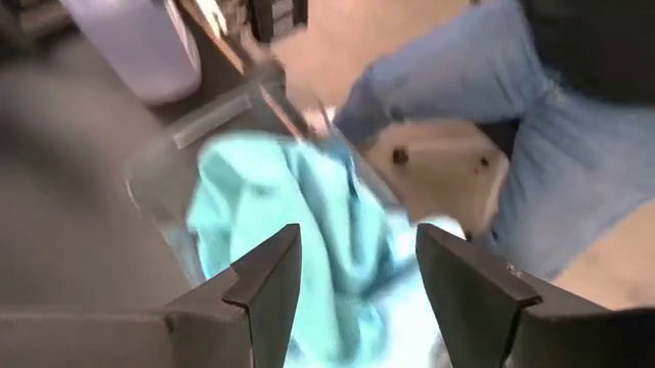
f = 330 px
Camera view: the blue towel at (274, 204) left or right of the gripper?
left
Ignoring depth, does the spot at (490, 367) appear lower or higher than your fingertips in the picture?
lower
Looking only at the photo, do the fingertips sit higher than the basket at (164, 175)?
no
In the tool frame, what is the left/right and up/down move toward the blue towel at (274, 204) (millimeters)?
left by 49, then down by 35
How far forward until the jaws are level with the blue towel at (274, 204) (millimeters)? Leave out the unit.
117
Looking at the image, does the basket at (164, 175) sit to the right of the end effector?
no
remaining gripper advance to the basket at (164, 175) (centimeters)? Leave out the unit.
24.6
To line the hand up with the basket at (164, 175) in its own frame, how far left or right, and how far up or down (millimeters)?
left by 192, then down by 55
